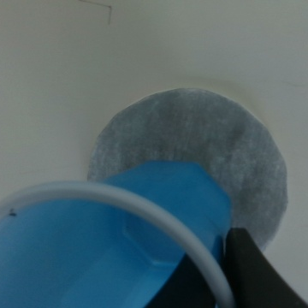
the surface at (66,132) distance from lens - 189mm
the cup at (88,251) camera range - 171mm
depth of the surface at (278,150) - 168mm
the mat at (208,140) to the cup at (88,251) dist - 71mm
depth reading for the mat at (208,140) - 172mm
